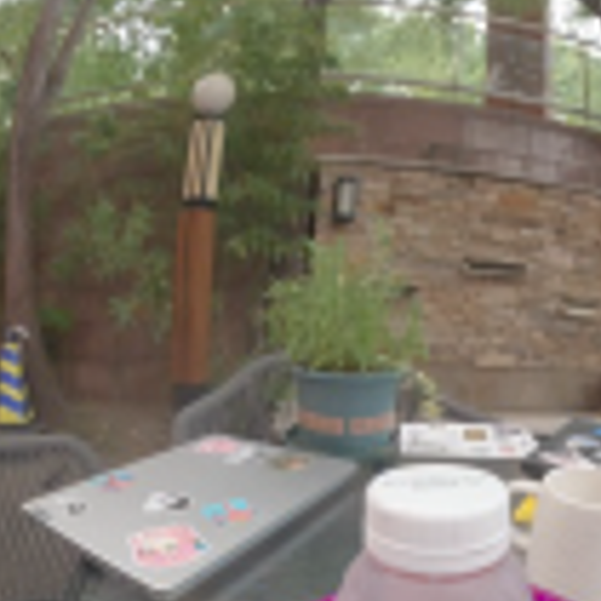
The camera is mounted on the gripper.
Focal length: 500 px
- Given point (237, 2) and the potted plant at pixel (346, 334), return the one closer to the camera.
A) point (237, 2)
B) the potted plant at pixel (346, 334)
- B)
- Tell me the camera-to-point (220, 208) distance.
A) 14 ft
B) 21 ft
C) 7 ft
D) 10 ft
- D)
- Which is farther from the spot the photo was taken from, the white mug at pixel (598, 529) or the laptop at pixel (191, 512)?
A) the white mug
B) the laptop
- B)
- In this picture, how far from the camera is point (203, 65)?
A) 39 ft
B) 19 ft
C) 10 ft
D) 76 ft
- C)
